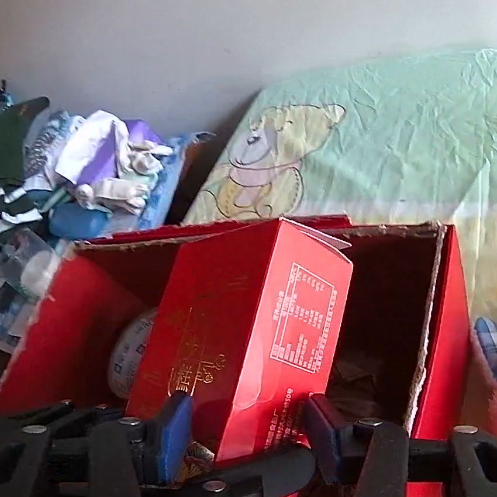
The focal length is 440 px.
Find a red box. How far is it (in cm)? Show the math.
Location: (247, 323)
Endpoints: (209, 448), (284, 219)
Span in the image = √((284 - 209)² + (448 - 219)²) = 241 px
Physical span ≈ 7.4 cm
Depth = focal length × physical span / span in the image = 440 × 7.4 / 241 = 13.5 cm
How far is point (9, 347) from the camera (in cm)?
62.4
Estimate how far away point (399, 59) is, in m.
0.50
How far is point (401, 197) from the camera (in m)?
0.37
